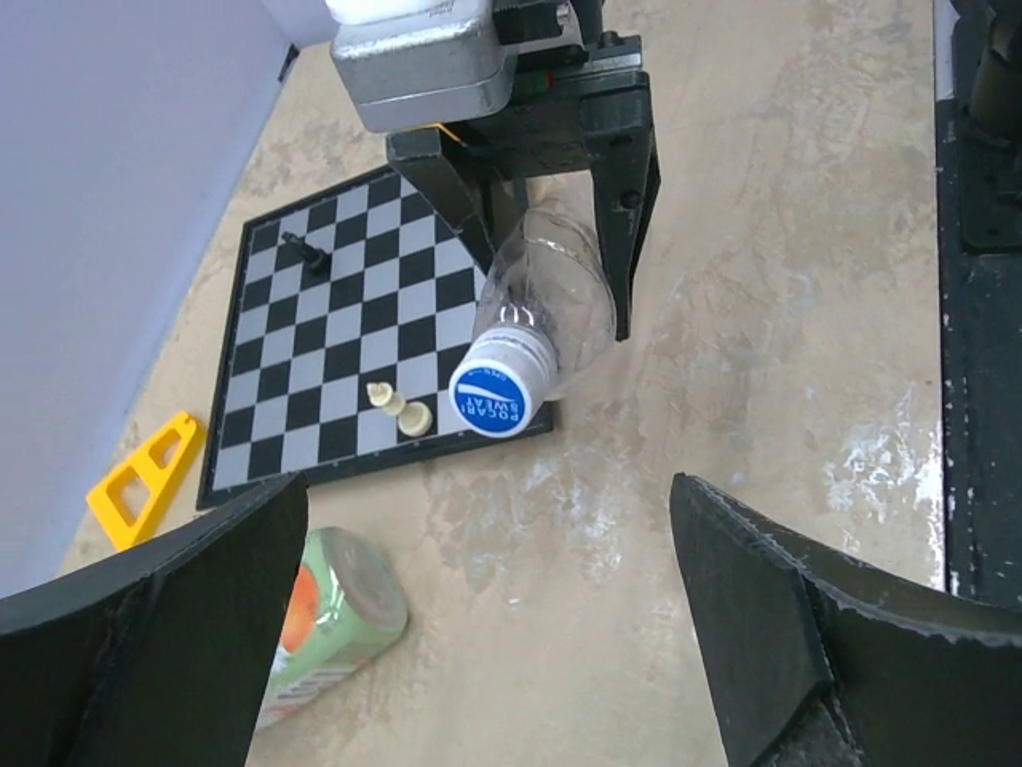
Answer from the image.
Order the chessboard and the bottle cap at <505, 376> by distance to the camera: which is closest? bottle cap
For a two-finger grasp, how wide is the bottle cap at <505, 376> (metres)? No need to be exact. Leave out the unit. 0.03
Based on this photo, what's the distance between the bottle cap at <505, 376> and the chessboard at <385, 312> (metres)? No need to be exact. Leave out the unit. 0.35
